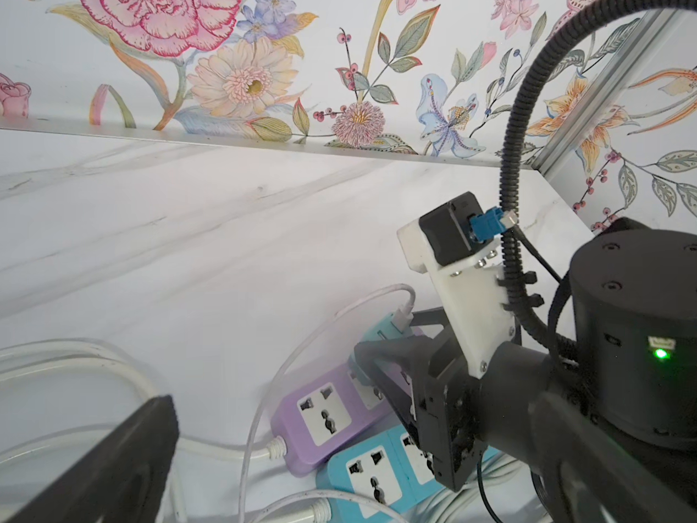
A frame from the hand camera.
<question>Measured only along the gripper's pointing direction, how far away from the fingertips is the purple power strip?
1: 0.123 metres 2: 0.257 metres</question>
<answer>1</answer>
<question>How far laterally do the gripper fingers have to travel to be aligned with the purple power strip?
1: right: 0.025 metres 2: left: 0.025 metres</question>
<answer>2</answer>
